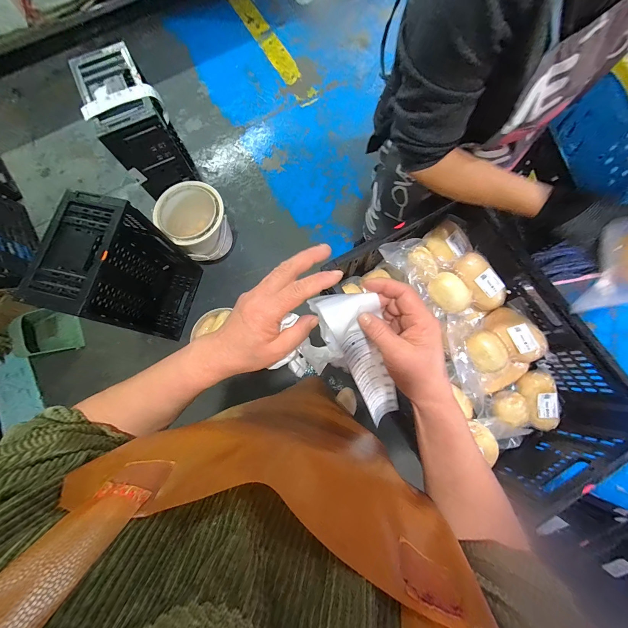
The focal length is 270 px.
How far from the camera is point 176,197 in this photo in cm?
124.3

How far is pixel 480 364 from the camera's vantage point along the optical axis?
24.99 inches

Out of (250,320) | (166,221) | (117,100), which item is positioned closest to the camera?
(250,320)

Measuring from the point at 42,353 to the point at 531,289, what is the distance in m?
1.932

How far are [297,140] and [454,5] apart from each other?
159.1 cm

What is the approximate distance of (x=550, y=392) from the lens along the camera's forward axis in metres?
0.648

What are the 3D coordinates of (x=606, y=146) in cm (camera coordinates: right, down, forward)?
(61.4, -35.3, 57.2)

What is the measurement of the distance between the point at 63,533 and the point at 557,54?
25.18 inches

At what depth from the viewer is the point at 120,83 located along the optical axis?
1042 millimetres

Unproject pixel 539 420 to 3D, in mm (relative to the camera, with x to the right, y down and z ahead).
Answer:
(546, 257, 660)

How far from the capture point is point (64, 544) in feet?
0.507

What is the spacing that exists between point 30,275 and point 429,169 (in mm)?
1122

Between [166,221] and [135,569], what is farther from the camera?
[166,221]

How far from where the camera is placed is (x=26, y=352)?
130.4 centimetres

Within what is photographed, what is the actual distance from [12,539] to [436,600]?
0.251 metres

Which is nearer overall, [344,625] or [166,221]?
[344,625]

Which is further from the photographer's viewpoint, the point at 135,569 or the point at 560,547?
the point at 560,547

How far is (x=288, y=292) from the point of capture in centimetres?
26.1

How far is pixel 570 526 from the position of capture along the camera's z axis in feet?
2.949

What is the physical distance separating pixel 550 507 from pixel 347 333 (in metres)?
0.519

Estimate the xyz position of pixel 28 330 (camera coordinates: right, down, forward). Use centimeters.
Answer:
(-137.7, 7.8, 131.4)

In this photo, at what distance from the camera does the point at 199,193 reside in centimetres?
125.9

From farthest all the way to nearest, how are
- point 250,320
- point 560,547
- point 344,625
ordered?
point 560,547, point 250,320, point 344,625
